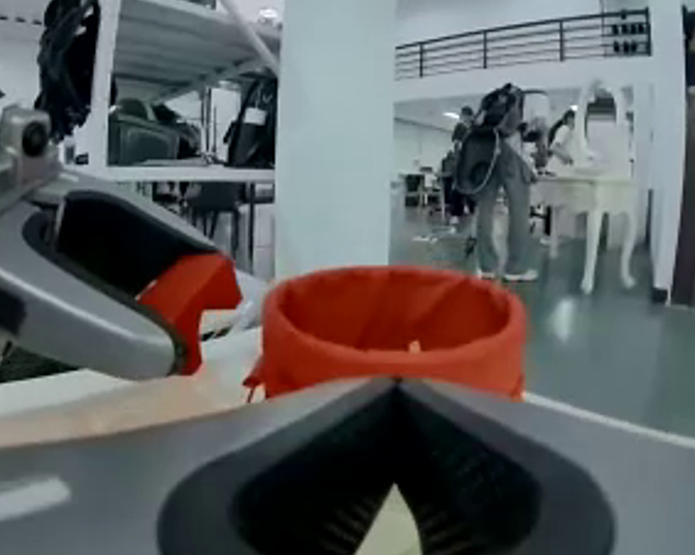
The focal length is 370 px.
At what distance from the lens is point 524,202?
2335 mm

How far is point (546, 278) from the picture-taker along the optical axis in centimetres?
256.9

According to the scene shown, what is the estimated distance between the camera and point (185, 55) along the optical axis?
45.55 inches

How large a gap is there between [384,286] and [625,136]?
277.2cm

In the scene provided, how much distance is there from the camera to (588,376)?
135.6 cm

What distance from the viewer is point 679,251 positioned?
1.712 metres

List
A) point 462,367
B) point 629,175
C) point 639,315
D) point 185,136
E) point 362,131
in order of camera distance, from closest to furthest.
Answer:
point 462,367, point 362,131, point 185,136, point 639,315, point 629,175

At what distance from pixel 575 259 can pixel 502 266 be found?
1.063 metres

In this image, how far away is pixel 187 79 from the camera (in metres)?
1.536

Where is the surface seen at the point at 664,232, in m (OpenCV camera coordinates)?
(1.953, -0.197, 1.806)

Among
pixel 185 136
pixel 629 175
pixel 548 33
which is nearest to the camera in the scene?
pixel 185 136

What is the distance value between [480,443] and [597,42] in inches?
284.94

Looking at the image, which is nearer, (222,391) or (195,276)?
(195,276)

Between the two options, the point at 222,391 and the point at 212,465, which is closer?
the point at 212,465

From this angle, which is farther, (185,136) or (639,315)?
(639,315)

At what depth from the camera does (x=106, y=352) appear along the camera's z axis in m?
0.131

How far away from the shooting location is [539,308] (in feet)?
6.819

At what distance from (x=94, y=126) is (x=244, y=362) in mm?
594

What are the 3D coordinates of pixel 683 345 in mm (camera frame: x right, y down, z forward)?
(1598, 415, 1399)

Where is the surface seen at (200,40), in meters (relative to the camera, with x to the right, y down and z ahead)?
(-0.494, -0.722, 0.997)

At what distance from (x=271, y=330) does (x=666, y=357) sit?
6.204ft

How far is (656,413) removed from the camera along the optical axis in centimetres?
105.3

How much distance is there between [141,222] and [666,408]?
1609 mm
